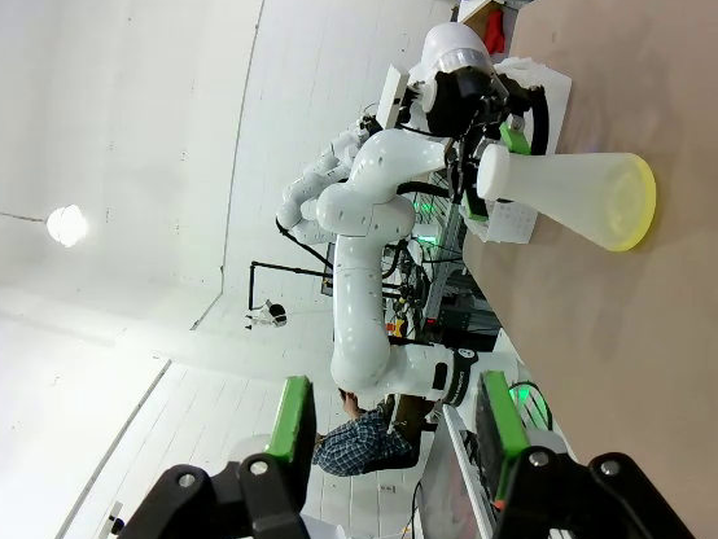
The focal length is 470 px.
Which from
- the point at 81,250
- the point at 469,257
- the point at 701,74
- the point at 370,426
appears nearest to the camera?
the point at 701,74

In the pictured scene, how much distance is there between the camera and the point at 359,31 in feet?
12.759

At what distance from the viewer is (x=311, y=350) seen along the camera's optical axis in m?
4.225

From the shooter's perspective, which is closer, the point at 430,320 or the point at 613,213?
the point at 613,213

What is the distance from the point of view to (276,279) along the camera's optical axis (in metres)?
4.626

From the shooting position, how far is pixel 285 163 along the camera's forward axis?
14.313 feet

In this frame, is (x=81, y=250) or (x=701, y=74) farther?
(x=81, y=250)

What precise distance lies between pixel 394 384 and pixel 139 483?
97.94 inches

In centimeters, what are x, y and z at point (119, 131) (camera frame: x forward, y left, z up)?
(417.3, 240.8, 138.2)

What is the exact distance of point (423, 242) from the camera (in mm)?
2174

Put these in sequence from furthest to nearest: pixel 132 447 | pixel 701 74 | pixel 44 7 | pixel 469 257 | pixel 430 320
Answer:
pixel 44 7
pixel 132 447
pixel 430 320
pixel 469 257
pixel 701 74

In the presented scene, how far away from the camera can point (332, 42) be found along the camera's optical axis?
3.919 metres

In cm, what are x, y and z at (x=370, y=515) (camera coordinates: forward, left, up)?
(262.3, -5.7, -150.8)

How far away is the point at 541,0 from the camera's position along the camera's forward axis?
0.754 m

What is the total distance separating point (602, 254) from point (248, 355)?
3.827 meters

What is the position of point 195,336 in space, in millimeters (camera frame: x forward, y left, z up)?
(4136, 1515, -611)

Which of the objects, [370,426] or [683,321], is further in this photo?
[370,426]

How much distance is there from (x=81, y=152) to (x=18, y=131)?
2.969ft

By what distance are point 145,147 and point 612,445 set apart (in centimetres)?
473.6

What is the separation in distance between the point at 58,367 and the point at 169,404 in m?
1.098

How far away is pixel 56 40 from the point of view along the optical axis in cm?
375.3

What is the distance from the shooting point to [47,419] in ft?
9.241

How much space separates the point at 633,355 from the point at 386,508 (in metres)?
2.685
